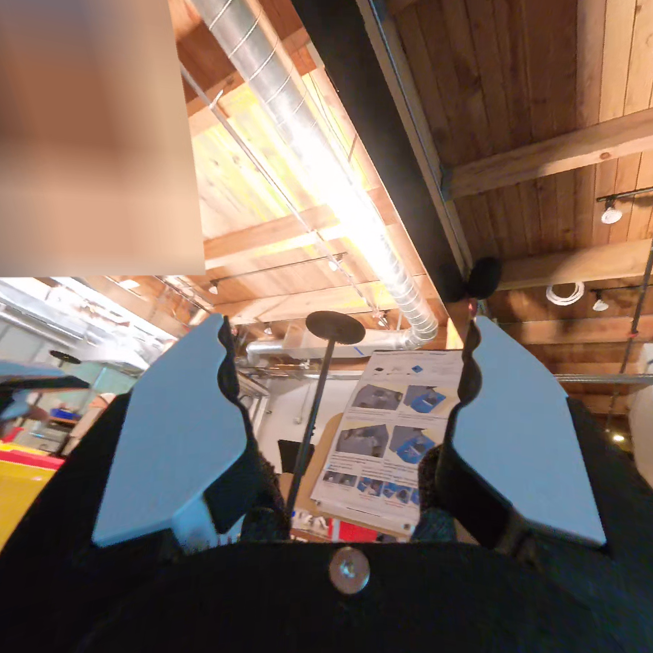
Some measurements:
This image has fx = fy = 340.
Operator: Say the depth of the spot at <608, 451>. Measure in cm.
Robot: 6.8
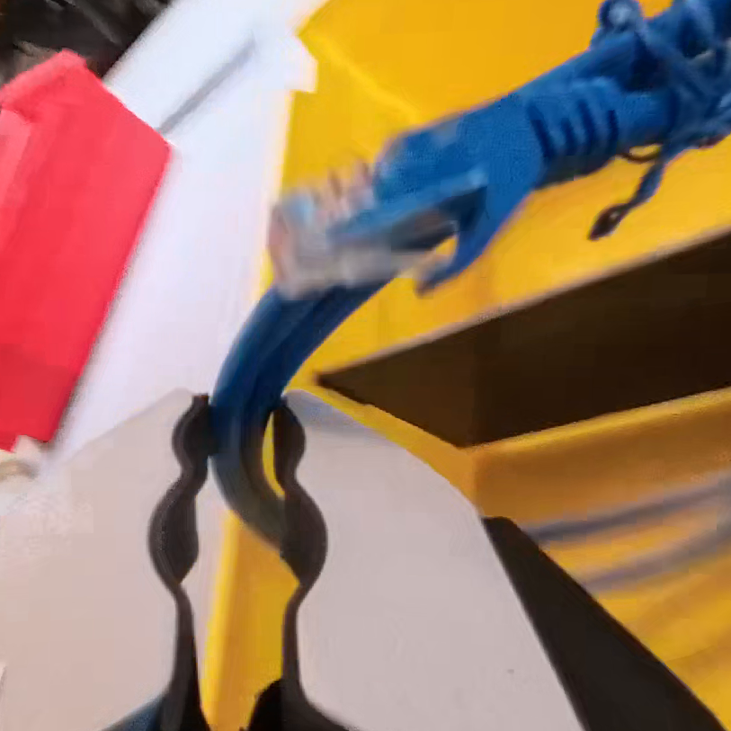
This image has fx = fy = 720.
Operator: Say the depth of the spot at <664, 130>. Measure in cm.
Robot: 9.2
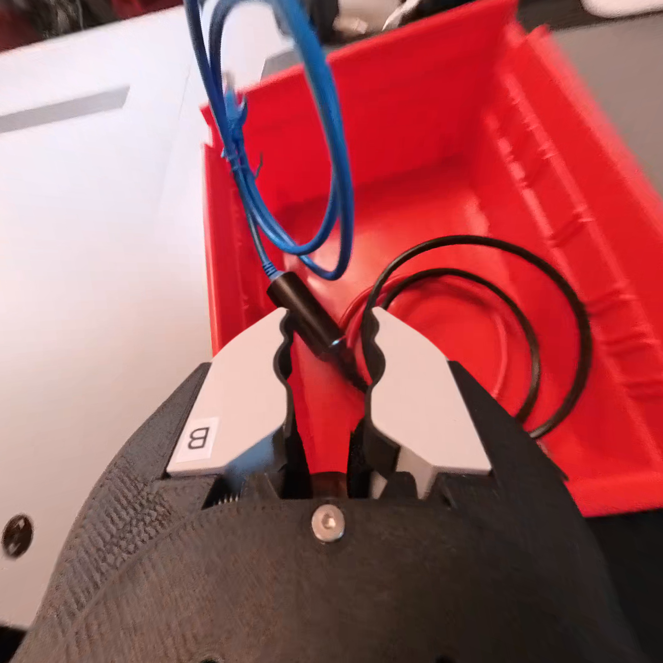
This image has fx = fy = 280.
Operator: Say the depth of the spot at <435, 477>. Measure in cm.
Robot: 6.2
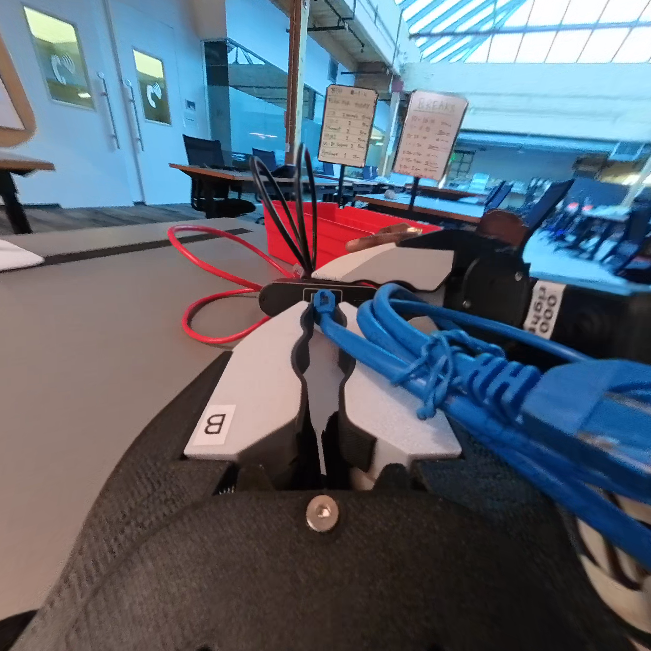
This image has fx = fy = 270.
Operator: Say the depth of the spot at <602, 299>. Measure in cm.
Robot: 13.3
